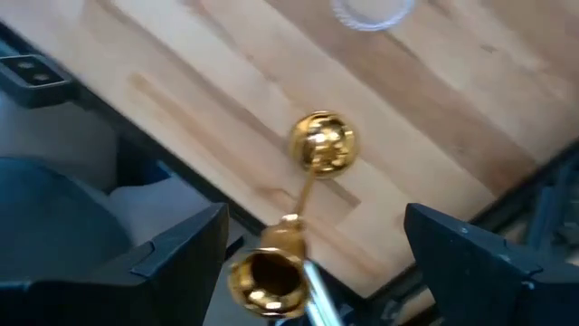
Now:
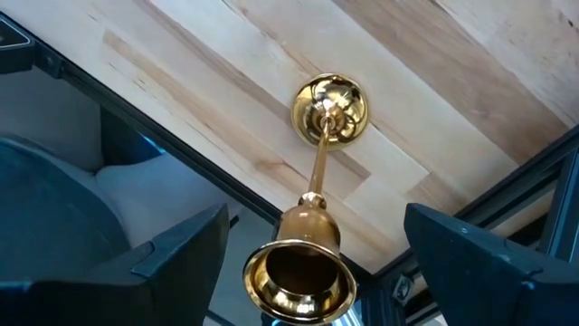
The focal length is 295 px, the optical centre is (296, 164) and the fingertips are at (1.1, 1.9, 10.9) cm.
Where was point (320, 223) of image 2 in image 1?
[294, 239]
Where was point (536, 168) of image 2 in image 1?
[511, 201]
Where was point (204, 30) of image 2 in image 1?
[215, 73]
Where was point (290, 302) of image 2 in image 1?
[263, 299]
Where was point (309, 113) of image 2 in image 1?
[304, 145]
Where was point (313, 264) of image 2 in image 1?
[289, 271]
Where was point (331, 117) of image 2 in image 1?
[323, 149]
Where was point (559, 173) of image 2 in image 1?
[528, 207]
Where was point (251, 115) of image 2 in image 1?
[253, 146]
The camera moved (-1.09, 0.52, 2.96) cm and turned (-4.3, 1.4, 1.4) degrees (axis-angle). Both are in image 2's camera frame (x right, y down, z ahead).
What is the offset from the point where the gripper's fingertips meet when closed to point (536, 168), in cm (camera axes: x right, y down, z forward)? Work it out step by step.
Match in image 1: (511, 201)
Lens distortion: small
Corrected for the turn = (511, 201) rotated by (4.3, -1.4, -1.4) degrees = (499, 173)
Parallax in x = 499 - 536 = -37 px
Pixels from centre = 499 - 296 = 203 px
Depth = (focal length × move right - pixels from centre × move ahead) / parallax = (295 × (-1.09) - 203 × 2.96) / (-37) = (-321.55 - 600.88) / (-37) = -922.43 / (-37) = 24.9 cm
Right of the camera ≈ 20.6 cm
Down from the camera ≈ 0.4 cm
From the fingertips = (right, down, depth) - fingertips = (20.6, 0.4, 24.9) - (1.1, 1.9, 10.9) = (19.5, -1.5, 14.0) cm
If I closed now, would that point be between the fingertips? no
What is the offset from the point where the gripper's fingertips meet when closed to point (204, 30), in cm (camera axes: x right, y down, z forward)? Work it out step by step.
Match in image 1: (215, 73)
Lens distortion: small, but the parallax is too slight for a reliable depth
Estimated depth ≈ 24.8 cm
Right of the camera = (x - centre x) × depth / focal length = (204 - 296) × 24.8 / 295 = -7.7 cm
Down from the camera = (y - centre y) × depth / focal length = (30 - 164) × 24.8 / 295 = -11.3 cm
From the fingertips = (right, down, depth) - fingertips = (-7.7, -11.3, 24.8) - (1.1, 1.9, 10.9) = (-8.8, -13.2, 13.9) cm
If I closed now, would that point be between the fingertips? no
